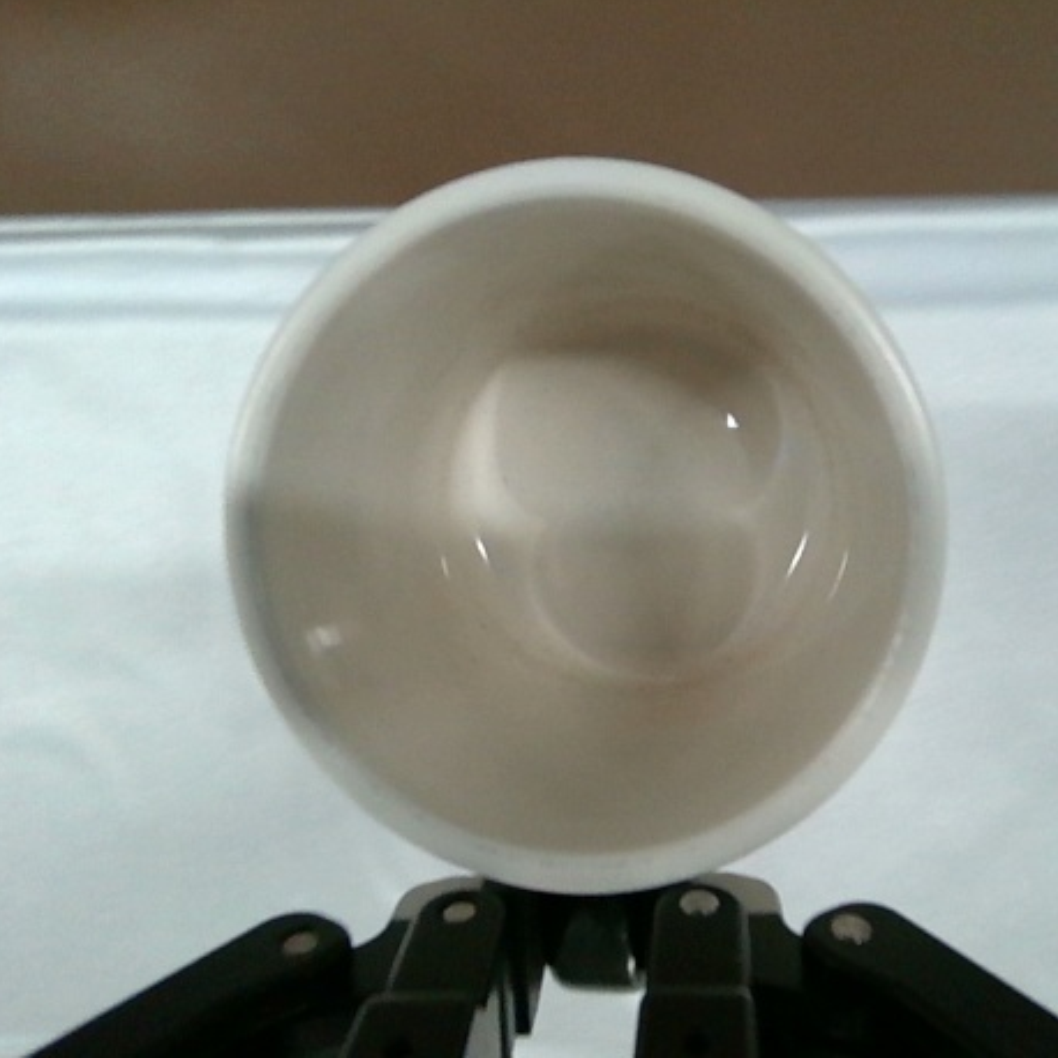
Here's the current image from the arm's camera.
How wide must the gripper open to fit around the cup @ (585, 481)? A grasp on the cup @ (585, 481) requires a jaw opening of about 4.5in.
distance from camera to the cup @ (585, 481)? From where the picture was taken, the cup @ (585, 481) is about 7.6in away.
